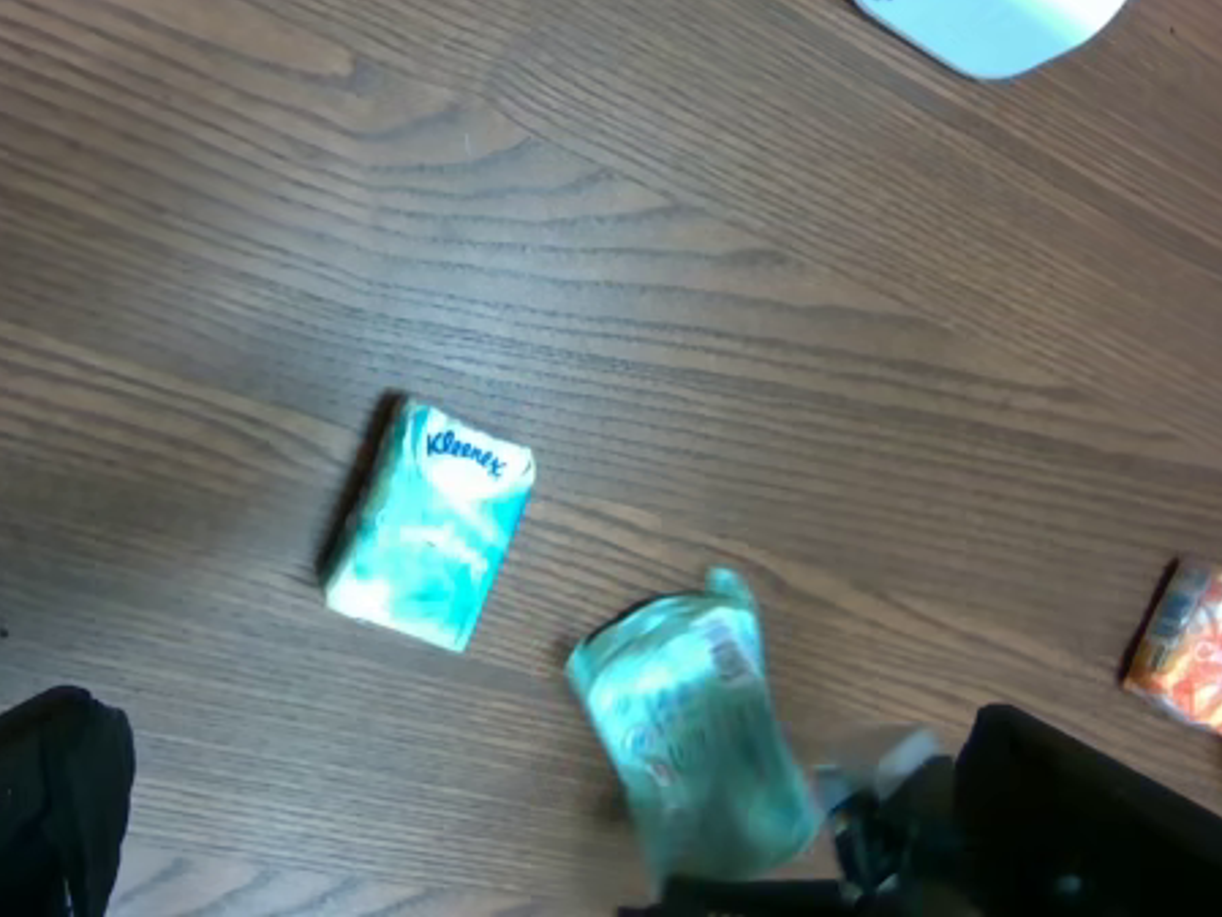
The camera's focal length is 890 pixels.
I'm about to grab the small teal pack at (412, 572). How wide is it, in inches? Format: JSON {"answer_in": 2.0}
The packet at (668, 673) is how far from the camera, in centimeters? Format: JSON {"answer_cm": 33.7}
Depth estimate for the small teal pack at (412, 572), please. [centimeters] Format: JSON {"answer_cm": 29.6}
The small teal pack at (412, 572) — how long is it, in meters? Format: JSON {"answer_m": 0.072}
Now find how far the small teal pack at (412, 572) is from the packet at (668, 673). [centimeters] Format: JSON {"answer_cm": 11.1}
